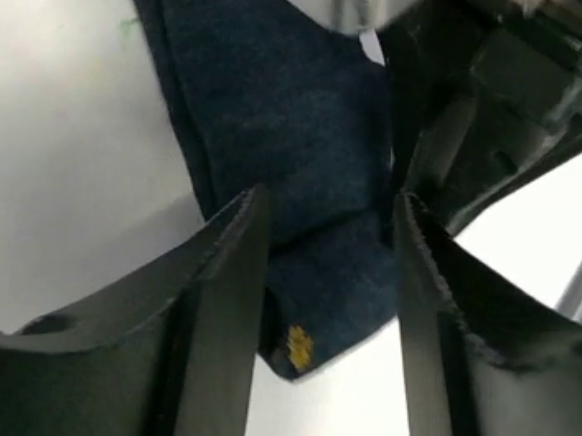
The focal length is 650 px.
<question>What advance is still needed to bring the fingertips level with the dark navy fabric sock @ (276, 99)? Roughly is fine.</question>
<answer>5 centimetres</answer>
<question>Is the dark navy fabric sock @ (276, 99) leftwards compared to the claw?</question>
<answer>yes</answer>
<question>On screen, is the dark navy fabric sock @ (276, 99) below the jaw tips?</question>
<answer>no</answer>
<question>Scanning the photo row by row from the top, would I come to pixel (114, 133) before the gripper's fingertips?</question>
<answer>yes</answer>
